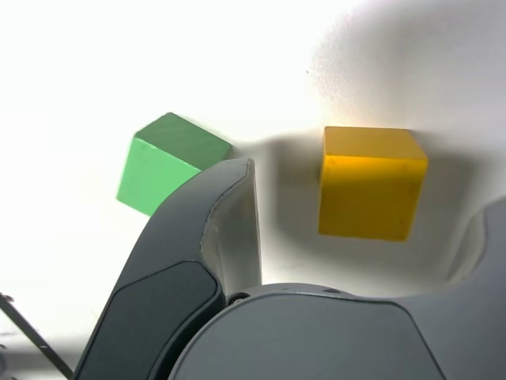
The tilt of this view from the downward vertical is 31 deg.
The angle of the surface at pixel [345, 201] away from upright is 87 deg.
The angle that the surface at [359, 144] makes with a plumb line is 0 deg.
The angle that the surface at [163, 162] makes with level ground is 4 deg.
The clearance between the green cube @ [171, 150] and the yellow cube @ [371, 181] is 0.050 m.
